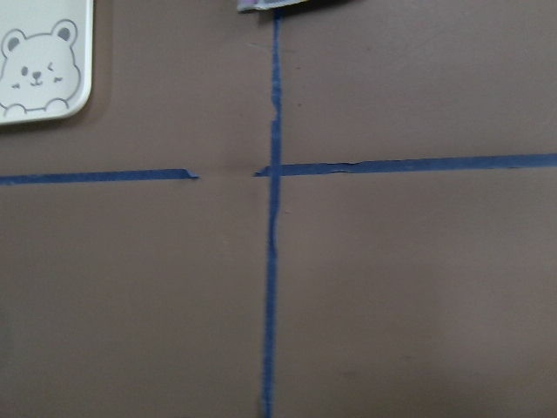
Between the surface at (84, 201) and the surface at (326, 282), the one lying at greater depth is the surface at (84, 201).
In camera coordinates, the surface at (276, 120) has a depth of 0.360 meters.
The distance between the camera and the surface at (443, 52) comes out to 0.327 meters.
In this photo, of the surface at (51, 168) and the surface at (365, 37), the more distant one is the surface at (51, 168).
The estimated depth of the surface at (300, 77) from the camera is 0.357 meters.
